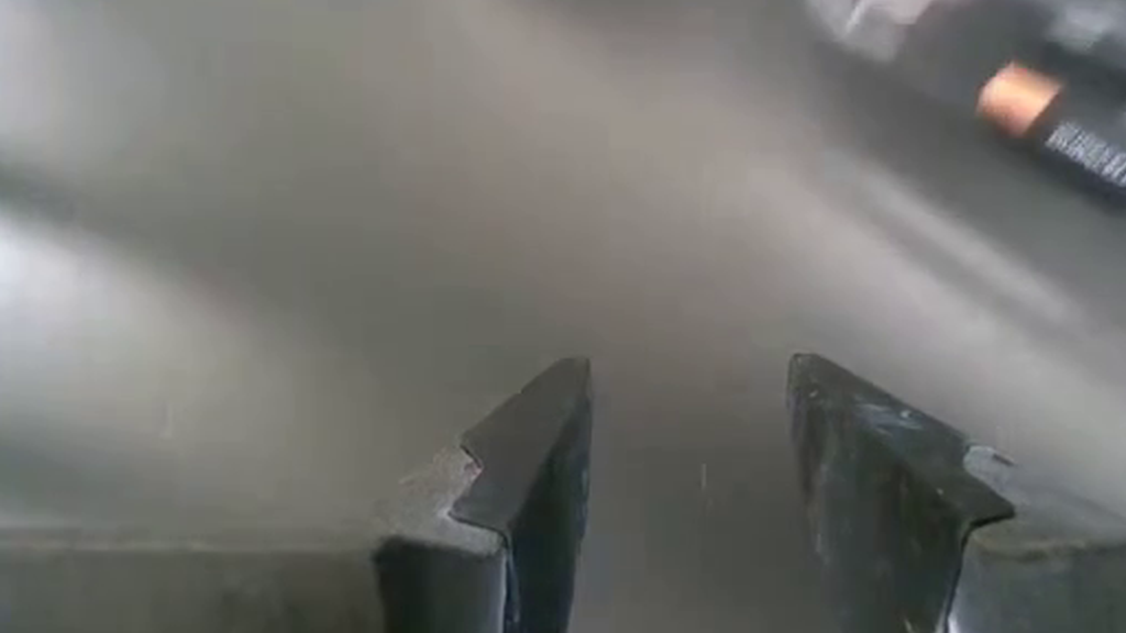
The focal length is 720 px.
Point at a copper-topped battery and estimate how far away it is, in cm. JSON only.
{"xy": [1021, 93], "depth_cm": 17.5}
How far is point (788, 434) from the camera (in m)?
0.178
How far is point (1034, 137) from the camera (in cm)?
17.4
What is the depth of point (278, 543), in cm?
3.6
